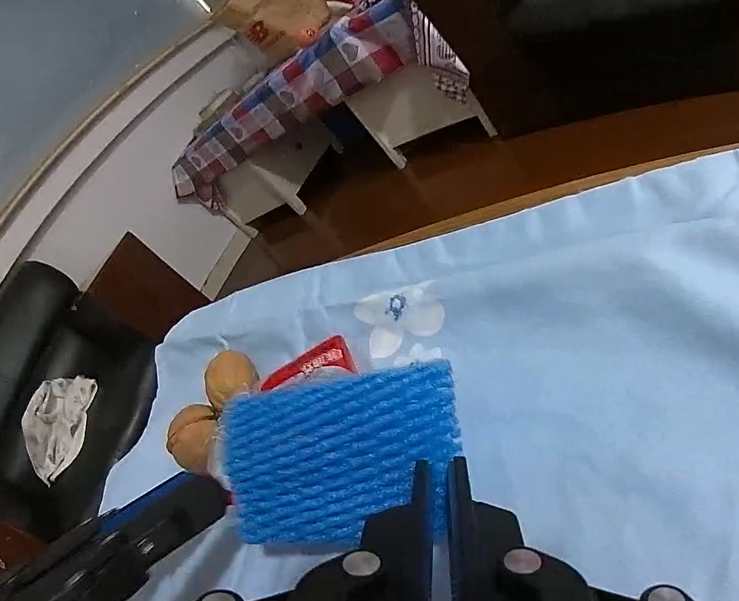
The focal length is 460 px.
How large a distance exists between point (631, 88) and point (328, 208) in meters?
1.146

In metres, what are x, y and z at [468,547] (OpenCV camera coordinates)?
(0.018, 0.048, 0.079)

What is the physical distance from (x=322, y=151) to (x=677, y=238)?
199.9 centimetres

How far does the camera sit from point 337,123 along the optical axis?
1.947 meters

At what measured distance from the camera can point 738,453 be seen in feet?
0.287

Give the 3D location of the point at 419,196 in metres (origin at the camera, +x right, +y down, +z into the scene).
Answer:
(0.143, -0.311, 1.347)

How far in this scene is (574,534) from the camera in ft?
0.348

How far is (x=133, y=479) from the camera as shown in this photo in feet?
0.919

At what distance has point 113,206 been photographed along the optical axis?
5.419 feet

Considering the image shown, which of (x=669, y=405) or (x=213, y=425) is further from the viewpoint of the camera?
(x=213, y=425)

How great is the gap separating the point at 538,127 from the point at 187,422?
120.2 cm

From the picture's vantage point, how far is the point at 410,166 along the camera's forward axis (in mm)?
1516

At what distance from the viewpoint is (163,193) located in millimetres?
1824

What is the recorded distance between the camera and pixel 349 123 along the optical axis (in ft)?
6.285

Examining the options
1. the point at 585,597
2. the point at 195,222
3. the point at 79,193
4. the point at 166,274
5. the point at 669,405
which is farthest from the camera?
the point at 195,222

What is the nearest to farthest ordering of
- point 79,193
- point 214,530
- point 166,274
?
point 214,530 → point 166,274 → point 79,193

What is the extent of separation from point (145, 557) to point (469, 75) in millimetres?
1208

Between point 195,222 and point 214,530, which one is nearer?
point 214,530

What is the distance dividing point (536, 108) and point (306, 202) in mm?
1094

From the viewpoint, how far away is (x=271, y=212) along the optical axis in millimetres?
2172

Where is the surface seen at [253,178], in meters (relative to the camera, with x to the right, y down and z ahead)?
(-0.477, -0.497, 1.802)

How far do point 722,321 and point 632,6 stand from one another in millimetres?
1022

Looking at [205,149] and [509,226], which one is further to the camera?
[205,149]
